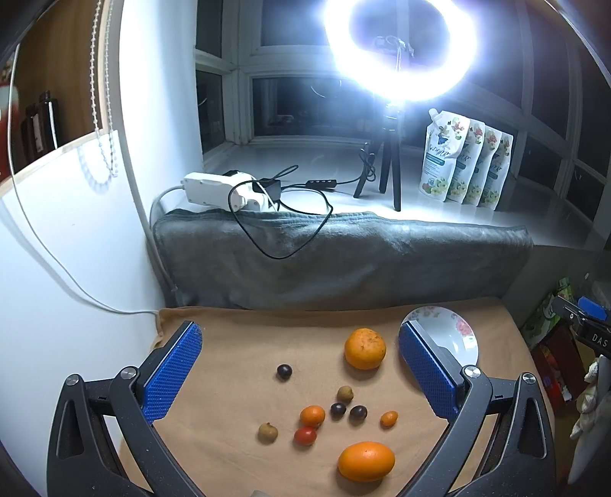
Comparing the surface at (402, 224) with the surface at (321, 409), the nearer to the camera is the surface at (321, 409).
The distance from the camera to the surface at (180, 176) exceeds that to the surface at (409, 238) by 10.8 centimetres.
Between the surface at (180, 176) and the surface at (485, 155), the distance is 63.6 centimetres.
